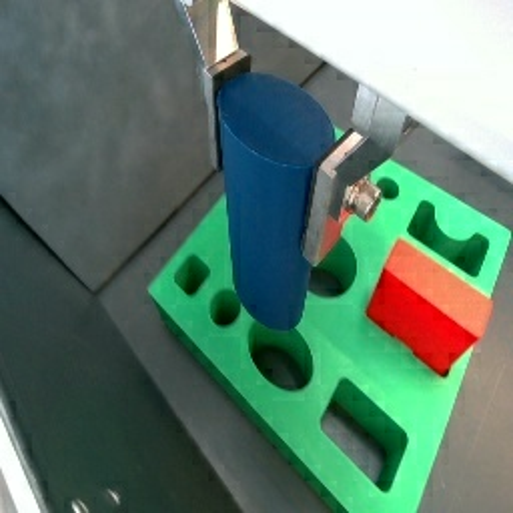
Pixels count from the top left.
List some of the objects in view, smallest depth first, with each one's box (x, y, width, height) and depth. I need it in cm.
red block: [367, 240, 126, 135], 20.4 cm
green shape sorting board: [150, 162, 361, 351], 25.5 cm

